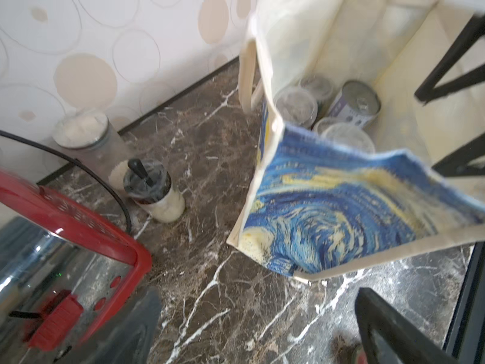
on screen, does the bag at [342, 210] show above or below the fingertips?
above
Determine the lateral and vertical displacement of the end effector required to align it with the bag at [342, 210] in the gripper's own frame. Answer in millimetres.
82 mm to the right; 26 mm down
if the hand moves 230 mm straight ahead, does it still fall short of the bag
no
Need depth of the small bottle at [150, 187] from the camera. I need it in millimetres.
295 mm
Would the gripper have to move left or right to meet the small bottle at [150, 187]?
left
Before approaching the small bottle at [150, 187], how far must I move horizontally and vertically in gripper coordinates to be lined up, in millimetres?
156 mm to the left; 53 mm down
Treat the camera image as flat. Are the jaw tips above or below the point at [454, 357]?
above
